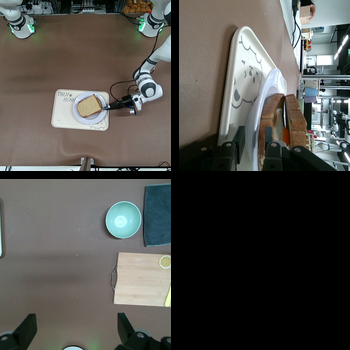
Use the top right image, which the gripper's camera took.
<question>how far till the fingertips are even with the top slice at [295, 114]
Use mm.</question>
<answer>43mm.</answer>
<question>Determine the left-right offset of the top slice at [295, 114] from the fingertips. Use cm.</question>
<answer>Right 5.7cm.</answer>
